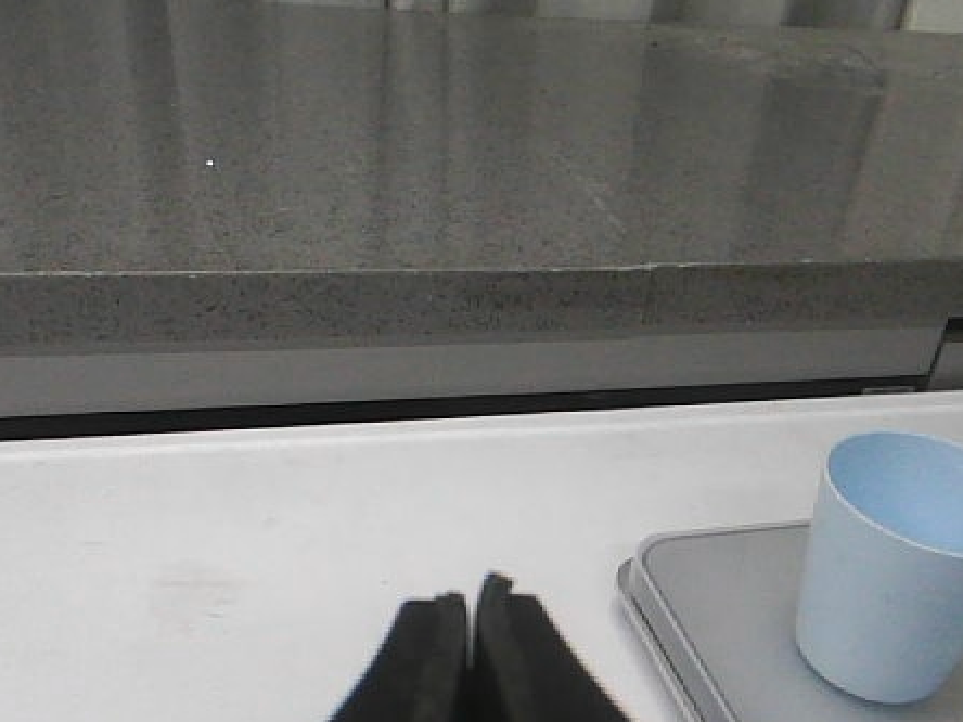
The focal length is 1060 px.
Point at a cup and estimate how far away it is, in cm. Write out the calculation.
Position in the image: (883, 599)
Edges: (883, 701), (948, 440)
Size in pixels = sqrt((948 - 883)**2 + (701 - 440)**2) = 269 px
Physical size ~ 10.0 cm
Depth = focal length * physical size / size in pixels = 1060 * 10.0 / 269 = 39.4 cm
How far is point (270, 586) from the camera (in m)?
0.485
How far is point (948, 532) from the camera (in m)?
0.399
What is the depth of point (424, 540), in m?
0.521
